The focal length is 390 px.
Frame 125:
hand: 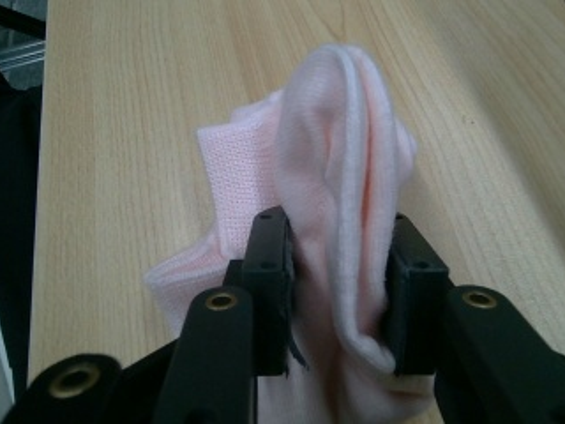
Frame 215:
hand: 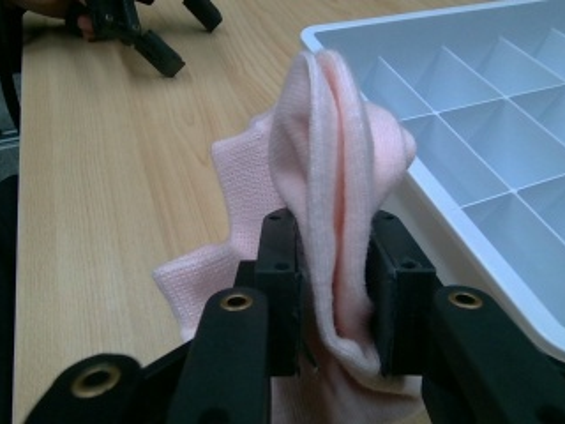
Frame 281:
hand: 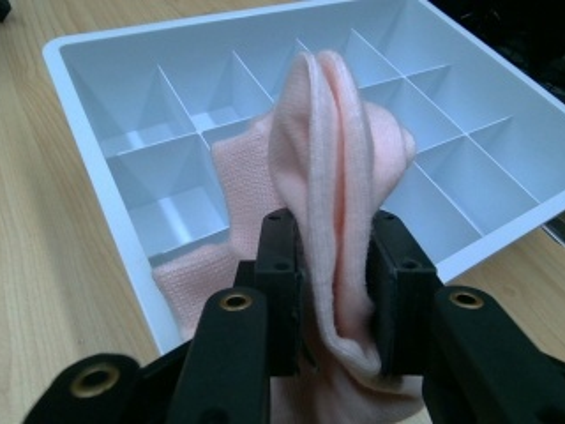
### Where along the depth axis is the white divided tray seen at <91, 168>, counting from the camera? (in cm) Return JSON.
{"value_cm": 18.4}

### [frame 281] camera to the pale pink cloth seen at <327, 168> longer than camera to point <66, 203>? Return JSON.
{"value": false}

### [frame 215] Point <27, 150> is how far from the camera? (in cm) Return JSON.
{"value_cm": 29.0}

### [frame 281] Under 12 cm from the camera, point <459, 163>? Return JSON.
{"value": false}

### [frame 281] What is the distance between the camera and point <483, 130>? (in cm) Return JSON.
{"value_cm": 28.8}

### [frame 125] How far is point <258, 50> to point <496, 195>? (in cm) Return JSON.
{"value_cm": 10.5}

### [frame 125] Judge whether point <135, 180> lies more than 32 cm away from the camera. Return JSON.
{"value": false}

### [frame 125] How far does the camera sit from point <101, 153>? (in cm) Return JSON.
{"value_cm": 14.4}

